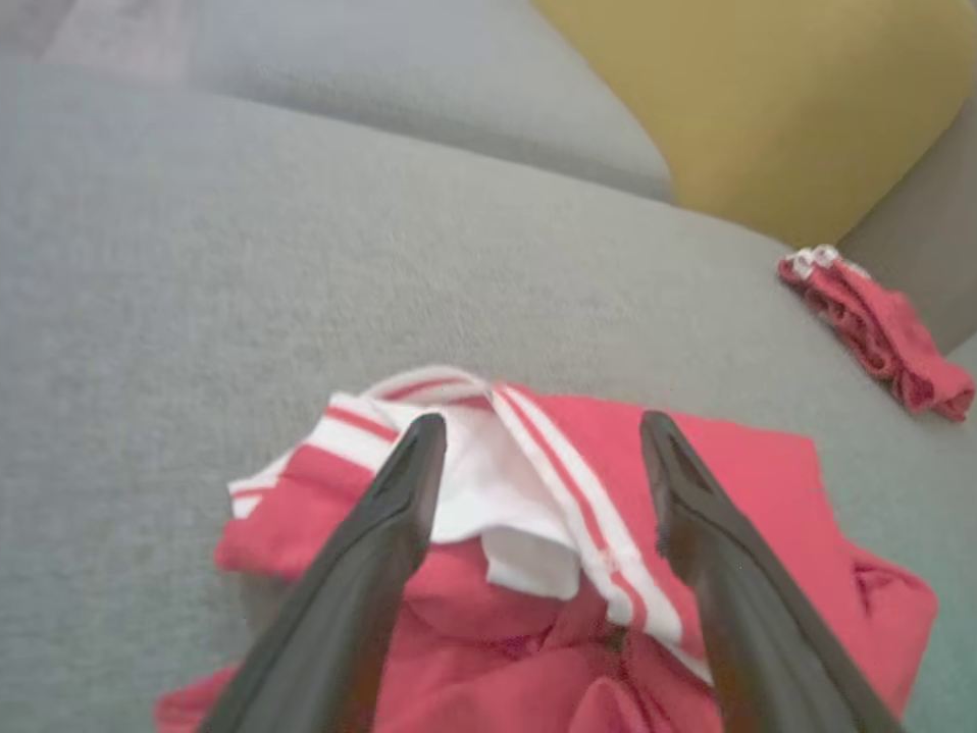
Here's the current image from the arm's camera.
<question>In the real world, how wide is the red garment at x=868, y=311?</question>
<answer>The physical width of the red garment at x=868, y=311 comes out to 0.063 meters.</answer>
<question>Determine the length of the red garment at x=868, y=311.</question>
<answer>Measured along its longest side, the red garment at x=868, y=311 is about 0.199 meters.</answer>
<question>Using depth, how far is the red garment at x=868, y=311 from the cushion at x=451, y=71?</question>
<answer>The 3D distance between the red garment at x=868, y=311 and the cushion at x=451, y=71 comes to 0.460 meters.</answer>
